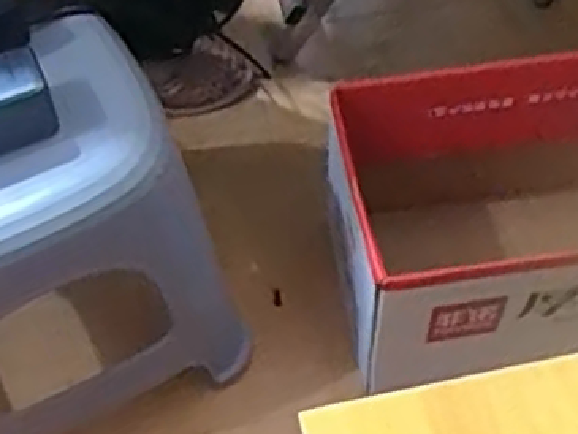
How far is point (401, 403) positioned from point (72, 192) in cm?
37.2

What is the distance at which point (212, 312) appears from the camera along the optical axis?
78.4cm

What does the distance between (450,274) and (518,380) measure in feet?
1.198

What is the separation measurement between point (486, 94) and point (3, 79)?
426 millimetres

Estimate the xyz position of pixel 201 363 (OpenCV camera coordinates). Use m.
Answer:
(-0.075, 0.125, 0.814)

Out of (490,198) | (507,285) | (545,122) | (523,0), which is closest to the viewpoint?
(507,285)

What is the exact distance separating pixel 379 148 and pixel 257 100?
0.748 ft

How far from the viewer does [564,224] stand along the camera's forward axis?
960mm

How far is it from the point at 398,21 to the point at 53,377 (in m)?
0.665

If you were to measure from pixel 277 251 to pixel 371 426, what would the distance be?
0.599m

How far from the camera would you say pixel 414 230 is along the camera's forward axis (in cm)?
95.8

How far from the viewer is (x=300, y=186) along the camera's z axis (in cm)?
96.0

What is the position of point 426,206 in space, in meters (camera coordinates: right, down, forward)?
(0.142, -0.011, 0.968)

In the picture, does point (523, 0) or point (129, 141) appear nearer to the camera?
point (129, 141)

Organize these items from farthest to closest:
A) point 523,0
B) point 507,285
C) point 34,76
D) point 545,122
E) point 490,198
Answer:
point 523,0 > point 490,198 > point 545,122 > point 507,285 > point 34,76

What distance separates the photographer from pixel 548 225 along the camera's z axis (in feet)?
3.145

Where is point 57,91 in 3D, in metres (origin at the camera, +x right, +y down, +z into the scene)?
(-0.170, -0.093, 0.681)

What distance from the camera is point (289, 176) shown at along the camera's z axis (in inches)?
38.12

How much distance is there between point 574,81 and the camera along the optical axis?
0.840 m

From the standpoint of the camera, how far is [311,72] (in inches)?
44.48

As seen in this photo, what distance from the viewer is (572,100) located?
858 mm

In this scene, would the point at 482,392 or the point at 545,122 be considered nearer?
the point at 482,392
